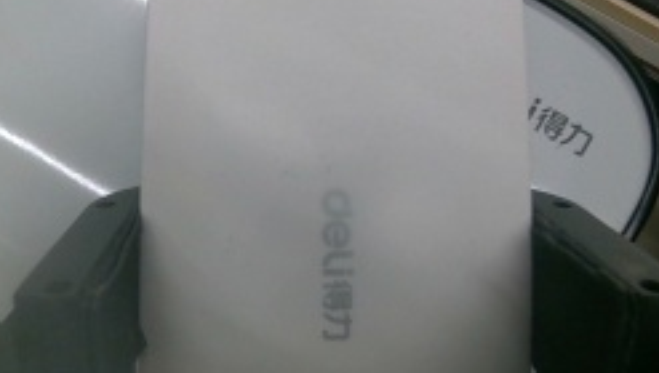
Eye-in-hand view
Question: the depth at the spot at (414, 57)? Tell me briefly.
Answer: From the lens, the spot at (414, 57) is about 8.8 cm away.

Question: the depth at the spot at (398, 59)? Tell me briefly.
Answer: From the lens, the spot at (398, 59) is about 8.8 cm away.

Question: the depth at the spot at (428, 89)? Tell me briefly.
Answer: From the lens, the spot at (428, 89) is about 8.8 cm away.

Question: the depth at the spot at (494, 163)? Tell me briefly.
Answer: From the lens, the spot at (494, 163) is about 8.9 cm away.

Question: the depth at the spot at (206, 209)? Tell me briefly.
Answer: From the lens, the spot at (206, 209) is about 8.5 cm away.

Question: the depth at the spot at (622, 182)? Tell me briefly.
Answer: From the lens, the spot at (622, 182) is about 12.4 cm away.

